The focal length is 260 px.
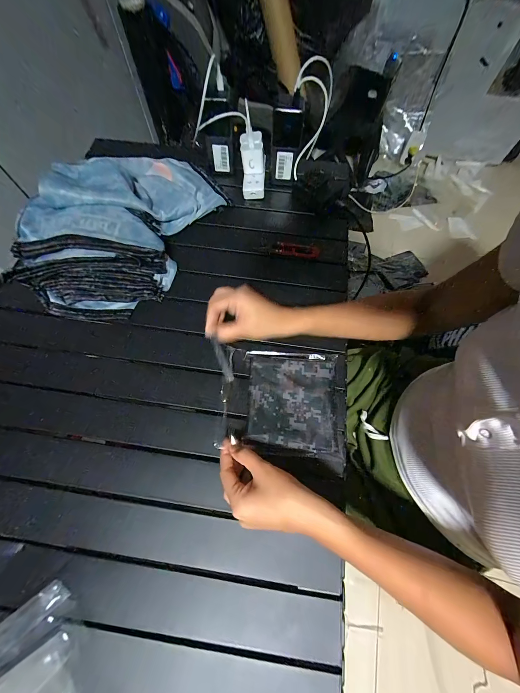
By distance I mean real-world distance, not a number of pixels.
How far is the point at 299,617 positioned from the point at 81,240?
54.5cm

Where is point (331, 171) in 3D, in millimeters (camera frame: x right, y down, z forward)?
(347, -847, 1234)

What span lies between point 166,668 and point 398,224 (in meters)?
1.373

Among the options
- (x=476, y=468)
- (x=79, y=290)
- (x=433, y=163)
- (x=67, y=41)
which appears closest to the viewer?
(x=476, y=468)

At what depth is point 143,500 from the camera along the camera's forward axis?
31.6 centimetres

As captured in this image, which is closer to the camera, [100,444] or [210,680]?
[210,680]

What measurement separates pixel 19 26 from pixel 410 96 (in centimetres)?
128.1

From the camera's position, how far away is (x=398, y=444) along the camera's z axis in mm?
346

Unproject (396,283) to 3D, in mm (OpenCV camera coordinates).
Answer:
(496, -227, 926)

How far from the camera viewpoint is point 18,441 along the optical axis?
1.116ft

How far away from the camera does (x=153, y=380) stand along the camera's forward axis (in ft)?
1.234

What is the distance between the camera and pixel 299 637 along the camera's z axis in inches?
10.72

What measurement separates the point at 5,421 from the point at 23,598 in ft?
0.675

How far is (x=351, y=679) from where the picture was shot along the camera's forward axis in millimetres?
628

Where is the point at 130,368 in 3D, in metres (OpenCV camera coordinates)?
(-0.194, 0.033, 0.383)

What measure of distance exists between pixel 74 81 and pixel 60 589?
3.017 ft

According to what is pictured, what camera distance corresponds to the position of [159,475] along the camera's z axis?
1.072ft

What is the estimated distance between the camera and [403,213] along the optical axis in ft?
3.629

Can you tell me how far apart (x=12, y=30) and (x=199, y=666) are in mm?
1045

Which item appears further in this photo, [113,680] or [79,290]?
[79,290]

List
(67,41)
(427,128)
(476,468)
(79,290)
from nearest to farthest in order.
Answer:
(476,468), (79,290), (67,41), (427,128)

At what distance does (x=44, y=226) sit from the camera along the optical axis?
1.266 ft

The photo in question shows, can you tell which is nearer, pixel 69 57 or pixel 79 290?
pixel 79 290
